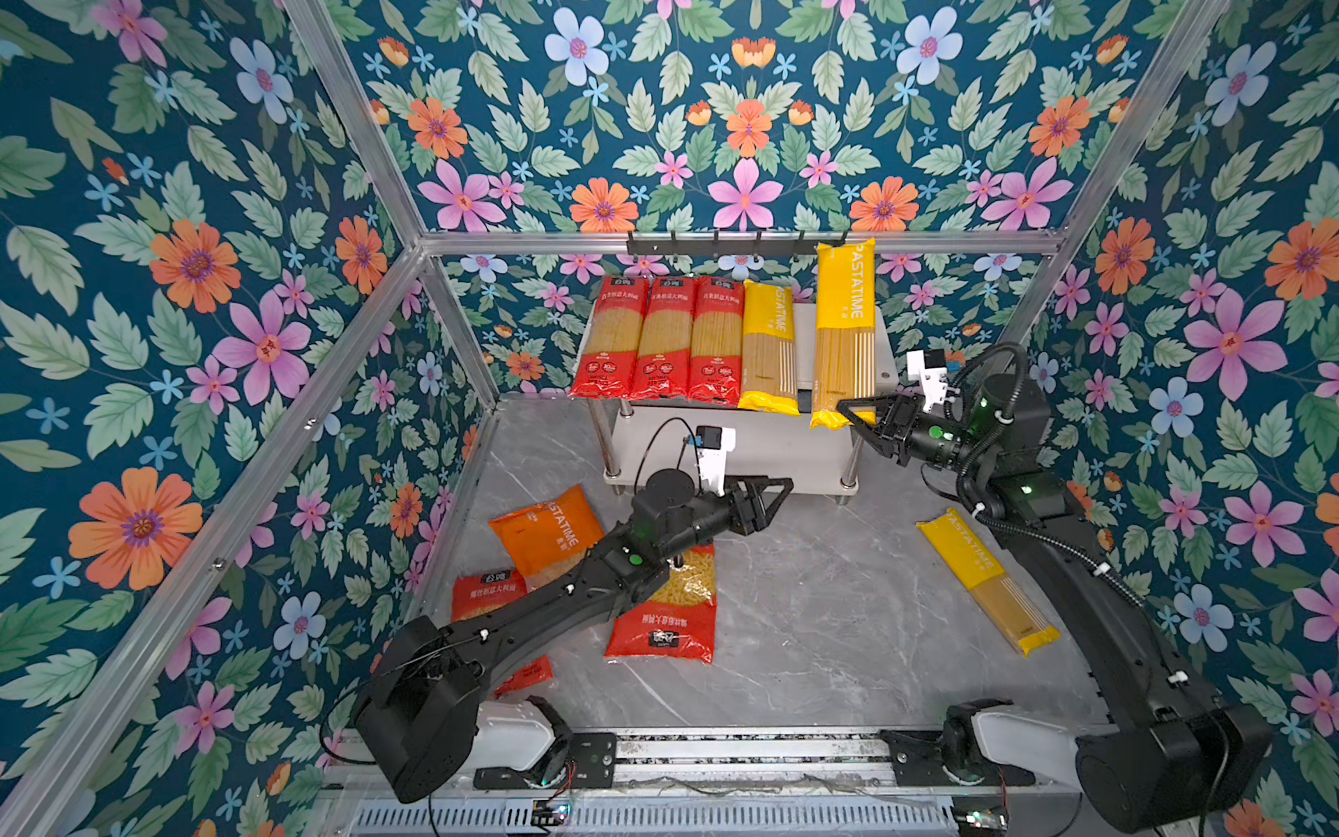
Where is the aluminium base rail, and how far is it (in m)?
(692, 758), 0.768 m
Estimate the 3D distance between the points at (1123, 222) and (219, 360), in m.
1.298
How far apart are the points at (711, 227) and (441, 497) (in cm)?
78.2
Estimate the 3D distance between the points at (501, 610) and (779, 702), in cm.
51.6
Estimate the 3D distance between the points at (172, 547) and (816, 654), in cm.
85.4
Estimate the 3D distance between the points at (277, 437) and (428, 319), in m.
0.446
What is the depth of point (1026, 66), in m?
0.747
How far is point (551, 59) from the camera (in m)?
0.735
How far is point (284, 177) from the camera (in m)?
0.682
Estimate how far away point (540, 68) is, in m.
0.742
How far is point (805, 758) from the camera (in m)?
0.769
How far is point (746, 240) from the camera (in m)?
0.940
